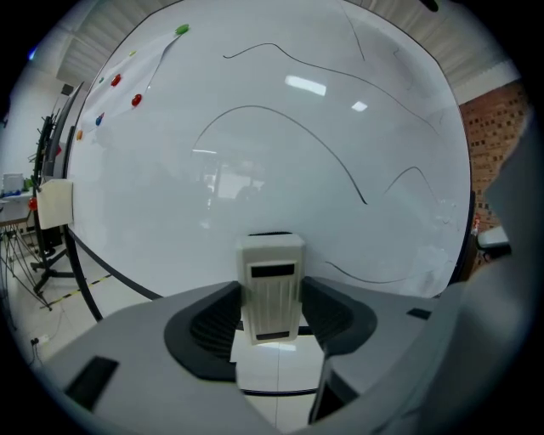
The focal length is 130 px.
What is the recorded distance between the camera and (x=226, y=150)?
12.4 centimetres

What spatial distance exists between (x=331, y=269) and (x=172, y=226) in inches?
8.01

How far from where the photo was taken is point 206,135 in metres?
0.121

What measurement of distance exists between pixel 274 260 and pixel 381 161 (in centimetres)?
17.6

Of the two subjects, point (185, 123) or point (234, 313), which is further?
point (185, 123)

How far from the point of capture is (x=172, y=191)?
12.8cm

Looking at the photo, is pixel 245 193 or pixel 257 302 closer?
pixel 257 302

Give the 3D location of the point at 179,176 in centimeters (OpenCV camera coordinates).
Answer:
(-10.6, -4.4, 12.6)

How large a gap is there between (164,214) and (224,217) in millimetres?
82

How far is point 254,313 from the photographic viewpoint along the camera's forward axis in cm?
8.5

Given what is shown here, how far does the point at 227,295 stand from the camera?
0.068 m

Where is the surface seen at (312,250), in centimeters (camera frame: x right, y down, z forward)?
(4.6, 4.1, 14.0)

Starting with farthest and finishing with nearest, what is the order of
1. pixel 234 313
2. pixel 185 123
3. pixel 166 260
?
pixel 166 260
pixel 185 123
pixel 234 313

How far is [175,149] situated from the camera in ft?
0.398

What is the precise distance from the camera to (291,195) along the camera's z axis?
0.132 meters

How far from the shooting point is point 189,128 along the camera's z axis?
119 mm

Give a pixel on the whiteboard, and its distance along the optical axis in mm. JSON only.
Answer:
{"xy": [255, 135], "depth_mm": 123}

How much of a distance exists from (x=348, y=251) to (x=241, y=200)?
0.459 ft

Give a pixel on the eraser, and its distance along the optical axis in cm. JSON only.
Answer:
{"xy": [273, 285], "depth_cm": 8.5}
